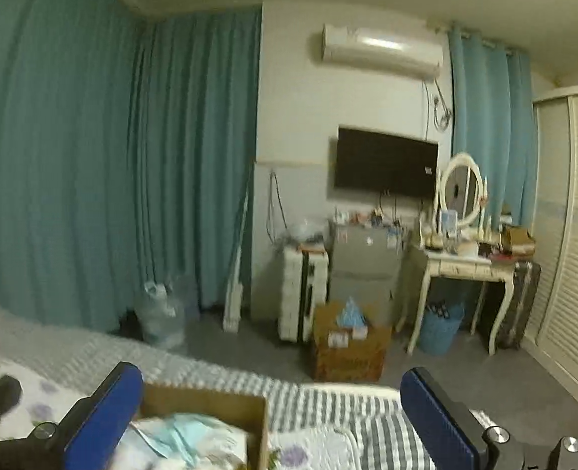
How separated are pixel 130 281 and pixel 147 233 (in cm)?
39.3

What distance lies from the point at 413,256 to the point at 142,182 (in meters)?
2.021

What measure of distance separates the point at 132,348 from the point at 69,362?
15.9cm

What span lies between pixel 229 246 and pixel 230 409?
1897 millimetres

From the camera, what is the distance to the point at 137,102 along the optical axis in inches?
78.33

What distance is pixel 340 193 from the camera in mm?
2120

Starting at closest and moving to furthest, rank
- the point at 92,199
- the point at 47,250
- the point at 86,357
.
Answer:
the point at 86,357 < the point at 47,250 < the point at 92,199

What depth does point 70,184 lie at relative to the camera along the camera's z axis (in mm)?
1382

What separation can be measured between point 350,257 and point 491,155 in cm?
142.3

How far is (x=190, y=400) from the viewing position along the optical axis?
39.8 cm

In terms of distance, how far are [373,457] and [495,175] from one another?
2.327 metres

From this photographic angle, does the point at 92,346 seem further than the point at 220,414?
Yes

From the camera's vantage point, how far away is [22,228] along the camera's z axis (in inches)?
40.34

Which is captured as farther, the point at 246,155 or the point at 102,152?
the point at 246,155

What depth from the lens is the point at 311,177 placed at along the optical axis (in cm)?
212.3

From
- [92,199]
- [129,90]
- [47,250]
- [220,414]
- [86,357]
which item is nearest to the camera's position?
[220,414]

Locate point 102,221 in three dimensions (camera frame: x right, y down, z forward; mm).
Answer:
(-1191, -121, 1728)

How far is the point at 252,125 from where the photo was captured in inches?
83.16

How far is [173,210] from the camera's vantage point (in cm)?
222.3

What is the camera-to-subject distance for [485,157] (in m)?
1.939

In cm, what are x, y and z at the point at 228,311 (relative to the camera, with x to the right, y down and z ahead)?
(-42.9, 53.9, 212.8)

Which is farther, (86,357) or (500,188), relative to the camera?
(500,188)

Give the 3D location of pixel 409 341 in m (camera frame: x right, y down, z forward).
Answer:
(0.876, 0.741, 2.007)
